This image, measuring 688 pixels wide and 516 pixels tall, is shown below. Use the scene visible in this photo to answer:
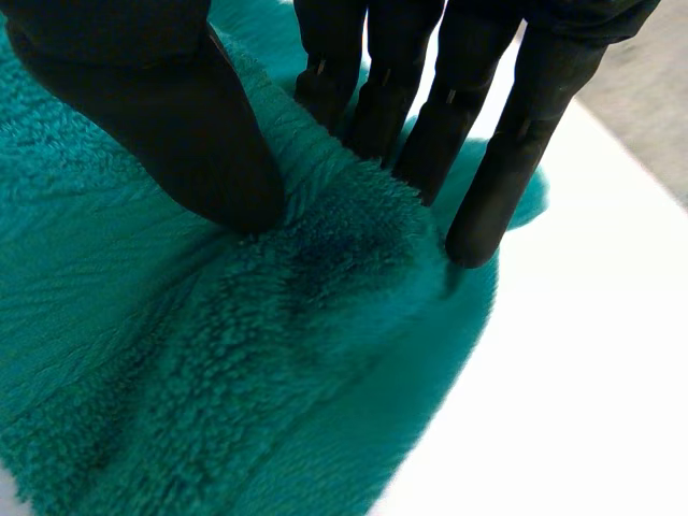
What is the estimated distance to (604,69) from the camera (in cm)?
53.6

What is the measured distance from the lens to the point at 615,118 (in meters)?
0.548

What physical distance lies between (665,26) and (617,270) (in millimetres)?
377

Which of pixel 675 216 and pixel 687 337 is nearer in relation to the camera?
pixel 687 337

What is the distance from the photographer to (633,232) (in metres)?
0.369

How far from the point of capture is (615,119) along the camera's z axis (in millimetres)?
549

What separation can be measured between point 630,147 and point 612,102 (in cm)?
6.3

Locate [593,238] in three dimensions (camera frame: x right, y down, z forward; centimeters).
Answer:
(19.0, -1.2, 31.5)

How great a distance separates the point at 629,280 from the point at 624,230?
75 millimetres

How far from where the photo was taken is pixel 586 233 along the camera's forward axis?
0.311 meters

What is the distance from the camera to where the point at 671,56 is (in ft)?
1.620

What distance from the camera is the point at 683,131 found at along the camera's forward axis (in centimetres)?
50.9

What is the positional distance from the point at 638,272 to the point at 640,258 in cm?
2.7

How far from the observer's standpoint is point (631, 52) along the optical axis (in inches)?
20.28

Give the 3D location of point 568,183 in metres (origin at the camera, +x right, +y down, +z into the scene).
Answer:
(0.191, -0.060, 0.353)

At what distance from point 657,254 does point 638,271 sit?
0.232 feet

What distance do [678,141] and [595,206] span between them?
27.6cm

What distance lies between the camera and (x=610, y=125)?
0.553m

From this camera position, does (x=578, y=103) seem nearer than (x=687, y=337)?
No

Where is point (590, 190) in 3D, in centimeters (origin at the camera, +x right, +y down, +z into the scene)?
(22.2, -5.7, 37.3)
